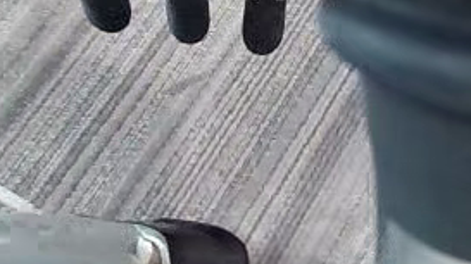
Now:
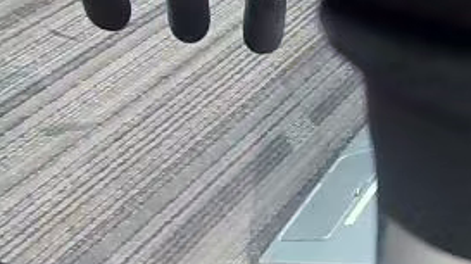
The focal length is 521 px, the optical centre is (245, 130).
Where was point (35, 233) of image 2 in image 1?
[191, 185]
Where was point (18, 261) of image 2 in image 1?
[185, 214]
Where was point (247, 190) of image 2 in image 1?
hidden
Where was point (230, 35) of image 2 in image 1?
out of view
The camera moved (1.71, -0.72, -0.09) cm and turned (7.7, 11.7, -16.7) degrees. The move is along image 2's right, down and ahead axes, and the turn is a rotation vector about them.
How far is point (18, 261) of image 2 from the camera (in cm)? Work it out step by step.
Match in image 1: (185, 214)
Lens distortion: small
Without the rotation = (185, 214) rotated by (-7.7, -11.7, 16.7) degrees = (36, 254)
Disparity in x = 36 - 18 = 18 px
Pixels from centre = 36 - 245 = -209 px
Depth = (focal length * move right - pixels from centre * move ahead) / disparity = (521 * 1.71 - (-209) * (-0.09)) / 18 = (890.91 - 18.81) / 18 = 872.1 / 18 = 48.5 cm
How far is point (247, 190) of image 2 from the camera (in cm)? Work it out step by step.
Match in image 1: hidden, so can't triangulate
Depth ~ 60.9 cm
